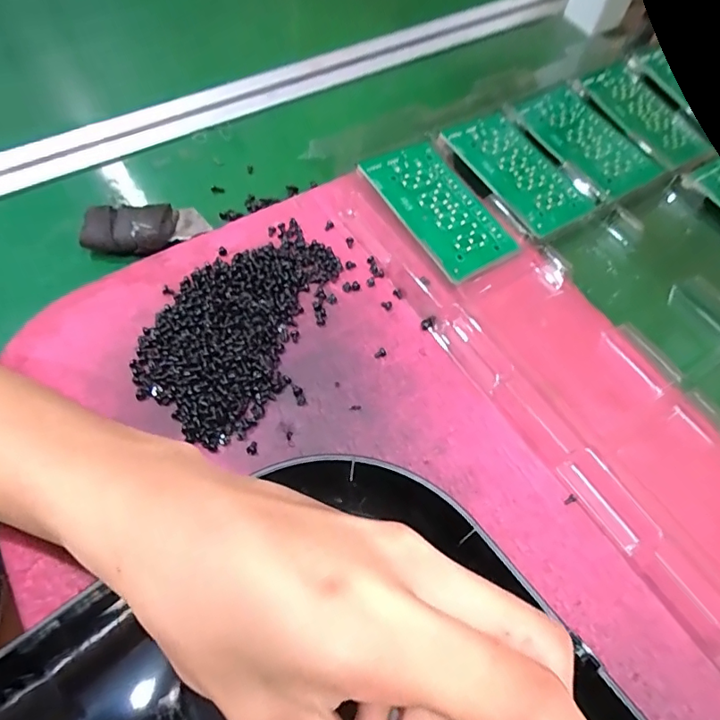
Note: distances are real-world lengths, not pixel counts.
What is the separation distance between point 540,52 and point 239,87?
28.4cm

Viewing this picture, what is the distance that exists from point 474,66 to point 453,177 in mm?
175

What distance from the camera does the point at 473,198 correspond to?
13.28 inches

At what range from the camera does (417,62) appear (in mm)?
427

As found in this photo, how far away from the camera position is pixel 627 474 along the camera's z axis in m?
0.26

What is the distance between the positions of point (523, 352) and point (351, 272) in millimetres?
112

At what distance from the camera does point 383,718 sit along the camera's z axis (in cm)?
16.7

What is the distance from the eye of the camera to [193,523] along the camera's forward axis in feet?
0.49

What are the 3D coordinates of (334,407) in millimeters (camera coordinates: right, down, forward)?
(-13, 25, 269)

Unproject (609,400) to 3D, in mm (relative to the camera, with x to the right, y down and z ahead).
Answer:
(138, 22, 282)

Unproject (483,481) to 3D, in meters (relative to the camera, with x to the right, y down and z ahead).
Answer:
(0.062, 0.061, 0.256)

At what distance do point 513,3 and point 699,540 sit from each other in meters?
0.49

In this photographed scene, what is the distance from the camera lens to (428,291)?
307 mm

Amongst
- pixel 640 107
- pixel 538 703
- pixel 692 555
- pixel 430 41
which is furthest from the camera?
pixel 430 41

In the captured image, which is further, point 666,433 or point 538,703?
point 666,433

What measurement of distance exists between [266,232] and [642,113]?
1.014ft

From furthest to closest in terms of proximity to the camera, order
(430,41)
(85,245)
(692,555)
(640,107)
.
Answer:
1. (430,41)
2. (640,107)
3. (85,245)
4. (692,555)

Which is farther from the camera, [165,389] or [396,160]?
[396,160]

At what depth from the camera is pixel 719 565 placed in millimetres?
246

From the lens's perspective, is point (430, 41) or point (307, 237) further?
point (430, 41)

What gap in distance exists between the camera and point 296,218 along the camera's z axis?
0.33 meters

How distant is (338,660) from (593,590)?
165mm

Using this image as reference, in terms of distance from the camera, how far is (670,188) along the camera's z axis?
36.4 centimetres
